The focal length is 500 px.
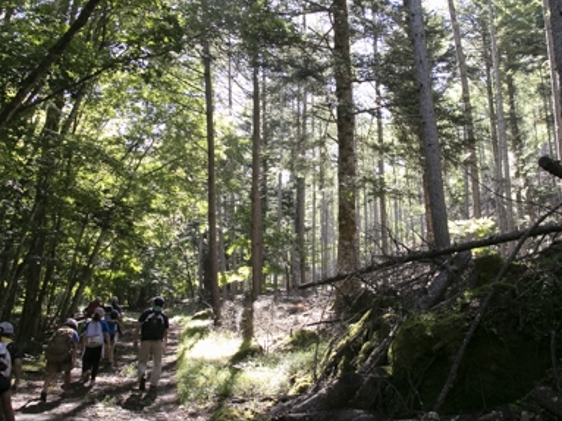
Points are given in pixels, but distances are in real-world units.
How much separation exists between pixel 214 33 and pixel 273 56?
2006 millimetres

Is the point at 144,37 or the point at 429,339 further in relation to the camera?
the point at 144,37

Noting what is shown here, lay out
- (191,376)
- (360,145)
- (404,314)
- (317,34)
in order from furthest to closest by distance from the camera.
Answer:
(360,145), (317,34), (191,376), (404,314)

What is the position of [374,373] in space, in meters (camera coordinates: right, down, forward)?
(1.20, 2.07, 6.33)

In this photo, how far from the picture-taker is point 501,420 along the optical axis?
4619mm

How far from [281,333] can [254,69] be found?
8237 mm

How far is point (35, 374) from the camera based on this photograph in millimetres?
14210

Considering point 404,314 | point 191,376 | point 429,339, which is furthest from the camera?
point 191,376

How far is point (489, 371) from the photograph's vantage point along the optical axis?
213 inches

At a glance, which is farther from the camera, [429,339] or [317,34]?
[317,34]

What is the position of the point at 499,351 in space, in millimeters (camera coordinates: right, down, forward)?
(2434, 1566, 5433)

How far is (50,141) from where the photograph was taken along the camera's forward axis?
1285 cm

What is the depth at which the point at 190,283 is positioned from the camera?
4486 cm

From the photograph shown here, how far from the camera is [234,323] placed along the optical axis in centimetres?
1797

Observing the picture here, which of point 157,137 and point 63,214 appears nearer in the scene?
point 63,214

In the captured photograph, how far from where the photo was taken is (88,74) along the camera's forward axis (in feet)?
32.3

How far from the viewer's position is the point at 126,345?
833 inches

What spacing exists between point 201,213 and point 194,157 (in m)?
6.11

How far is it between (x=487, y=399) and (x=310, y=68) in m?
10.2

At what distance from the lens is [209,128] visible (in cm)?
1779

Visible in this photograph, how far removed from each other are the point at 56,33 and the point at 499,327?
9.01 metres

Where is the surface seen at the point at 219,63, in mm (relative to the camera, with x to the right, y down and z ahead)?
(-2006, -4865, 16906)

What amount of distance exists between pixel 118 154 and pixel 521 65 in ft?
73.5
